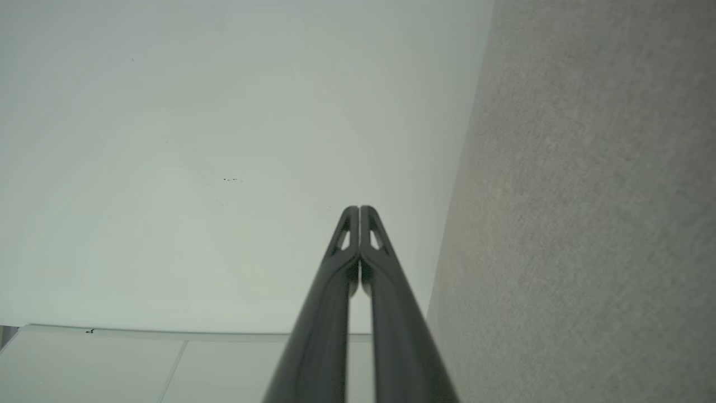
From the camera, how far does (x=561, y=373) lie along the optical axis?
18.1 centimetres

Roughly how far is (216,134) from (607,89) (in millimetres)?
649

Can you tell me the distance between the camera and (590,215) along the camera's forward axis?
160 mm

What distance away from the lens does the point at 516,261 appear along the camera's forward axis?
0.768 ft

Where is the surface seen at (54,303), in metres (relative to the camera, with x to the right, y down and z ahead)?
(-1.032, 0.357, 0.873)

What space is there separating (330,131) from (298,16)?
0.223 m

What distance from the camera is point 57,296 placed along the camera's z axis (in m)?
0.850

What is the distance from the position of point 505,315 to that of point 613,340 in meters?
0.112

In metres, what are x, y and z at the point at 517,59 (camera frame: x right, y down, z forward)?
(0.142, -0.123, 0.236)

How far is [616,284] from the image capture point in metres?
0.143

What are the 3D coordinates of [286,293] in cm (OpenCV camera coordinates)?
(-20.8, 27.9, 80.6)

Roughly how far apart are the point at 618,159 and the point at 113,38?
785 millimetres

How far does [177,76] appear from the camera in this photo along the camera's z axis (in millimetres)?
550

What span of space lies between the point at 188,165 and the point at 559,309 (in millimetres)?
705

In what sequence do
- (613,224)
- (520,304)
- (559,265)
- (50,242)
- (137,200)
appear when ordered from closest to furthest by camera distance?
(613,224) < (559,265) < (520,304) < (137,200) < (50,242)

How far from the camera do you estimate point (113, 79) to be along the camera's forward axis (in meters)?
0.547

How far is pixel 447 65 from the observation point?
21.03 inches

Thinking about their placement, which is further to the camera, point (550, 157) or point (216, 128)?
point (216, 128)

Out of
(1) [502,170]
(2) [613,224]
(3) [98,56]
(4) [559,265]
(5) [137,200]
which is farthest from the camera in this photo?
(5) [137,200]

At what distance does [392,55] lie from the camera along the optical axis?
531mm

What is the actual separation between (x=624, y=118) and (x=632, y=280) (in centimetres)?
8.4

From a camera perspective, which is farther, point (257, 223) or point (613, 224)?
point (257, 223)
